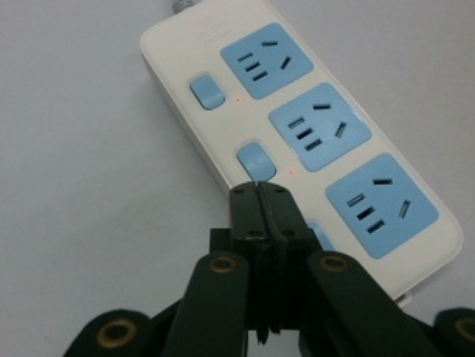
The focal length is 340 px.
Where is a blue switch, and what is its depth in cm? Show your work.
Position in the image: (253, 159)
Opposite edges: (245, 170), (267, 155)
Apparent size = √((267 − 245)² + (170 − 155)²) = 27 px
Actual size ≈ 1.2 cm
Depth = focal length × actual size / apparent size = 340 × 1.2 / 27 = 15.1 cm
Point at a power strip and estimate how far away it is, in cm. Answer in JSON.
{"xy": [278, 128], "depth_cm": 15.0}
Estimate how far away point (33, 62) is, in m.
0.203
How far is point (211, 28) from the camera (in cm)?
17.0
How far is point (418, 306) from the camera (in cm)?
15.1
